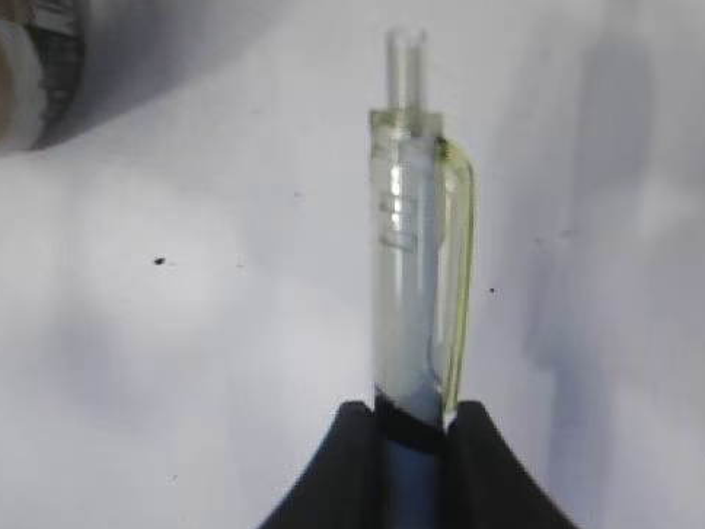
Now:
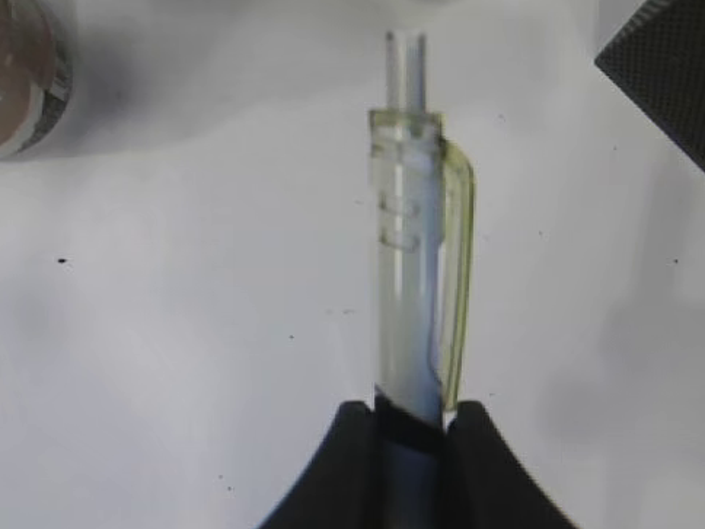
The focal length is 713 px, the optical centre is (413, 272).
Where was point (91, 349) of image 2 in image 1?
[234, 366]
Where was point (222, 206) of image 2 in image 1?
[343, 125]
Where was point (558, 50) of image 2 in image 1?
out of view
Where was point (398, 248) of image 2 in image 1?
moved
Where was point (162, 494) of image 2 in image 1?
out of view
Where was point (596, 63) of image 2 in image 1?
out of view
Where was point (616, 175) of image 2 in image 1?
out of view
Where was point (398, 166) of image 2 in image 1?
moved
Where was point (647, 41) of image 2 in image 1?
out of view
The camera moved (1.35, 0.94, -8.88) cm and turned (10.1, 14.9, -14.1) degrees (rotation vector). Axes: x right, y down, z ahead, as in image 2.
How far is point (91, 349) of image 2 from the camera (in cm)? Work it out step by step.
In image 1: (234, 366)
Lens distortion: small
Without the rotation = (234, 366) rotated by (-10.1, -14.9, 14.1) degrees = (-30, 437)
Shift in x = -30 − 91 = -121 px
Pixels from centre = -30 − 413 = -443 px
Depth = (focal length × move right − pixels from centre × move ahead) ÷ shift = (713 × 1.35 − (-443) × (-8.88)) ÷ (-121) = (962.55 − 3933.84) ÷ (-121) = -2971.29 ÷ (-121) = 24.6 cm
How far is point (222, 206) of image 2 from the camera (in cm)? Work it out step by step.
In image 1: (343, 125)
Lens distortion: small
Without the rotation = (343, 125) rotated by (-10.1, -14.9, 14.1) degrees = (177, 211)
Shift in x = 177 − 222 = -45 px
Pixels from centre = 177 − 413 = -236 px
Depth = (focal length × move right − pixels from centre × move ahead) ÷ shift = (713 × 1.35 − (-236) × (-8.88)) ÷ (-45) = (962.55 − 2095.68) ÷ (-45) = -1133.13 ÷ (-45) = 25.2 cm
